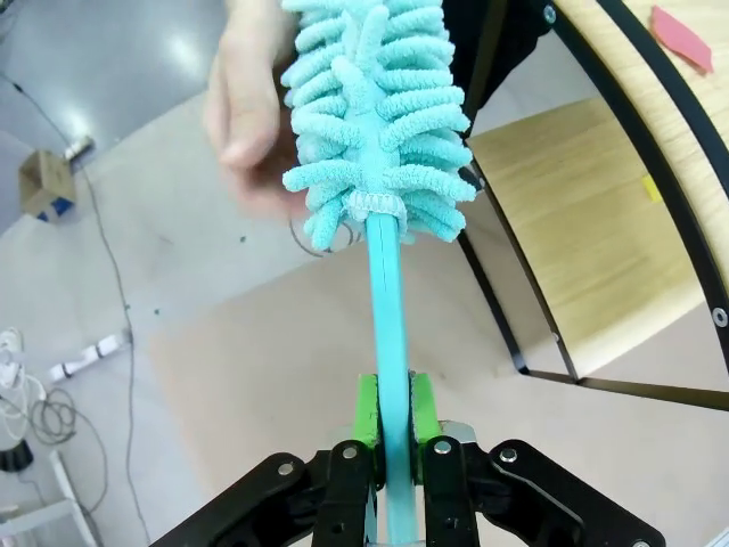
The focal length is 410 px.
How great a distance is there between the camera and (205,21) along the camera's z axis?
1.57m

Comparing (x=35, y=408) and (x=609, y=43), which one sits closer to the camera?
(x=609, y=43)

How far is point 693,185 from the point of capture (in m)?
0.10

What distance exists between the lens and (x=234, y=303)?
1.506 ft

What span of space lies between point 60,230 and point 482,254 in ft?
5.88

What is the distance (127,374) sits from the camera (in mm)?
1327

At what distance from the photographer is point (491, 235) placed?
44.8cm

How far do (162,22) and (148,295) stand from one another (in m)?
1.37

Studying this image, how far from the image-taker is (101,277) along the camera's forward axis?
139.3 centimetres

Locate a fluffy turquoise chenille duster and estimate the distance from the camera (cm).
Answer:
(376, 127), 12.4 cm

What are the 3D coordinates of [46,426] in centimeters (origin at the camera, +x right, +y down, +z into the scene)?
(-140.5, 63.9, 132.7)

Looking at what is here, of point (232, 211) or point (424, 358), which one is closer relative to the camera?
point (424, 358)

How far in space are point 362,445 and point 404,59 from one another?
4.77 inches

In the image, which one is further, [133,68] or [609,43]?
[133,68]

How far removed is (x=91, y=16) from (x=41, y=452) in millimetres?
2264

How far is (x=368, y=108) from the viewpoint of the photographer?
0.403 feet

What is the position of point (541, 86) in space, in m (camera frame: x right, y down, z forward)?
(0.602, -0.674, 1.242)

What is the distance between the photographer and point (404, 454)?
12.0 centimetres
